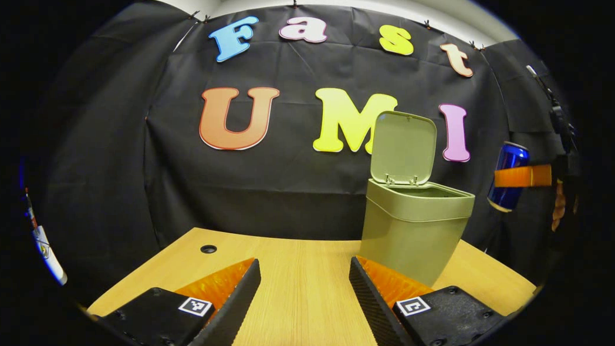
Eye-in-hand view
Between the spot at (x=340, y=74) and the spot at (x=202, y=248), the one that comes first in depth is the spot at (x=202, y=248).
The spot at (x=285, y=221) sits 644mm from the camera.
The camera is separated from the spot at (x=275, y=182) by 640mm.
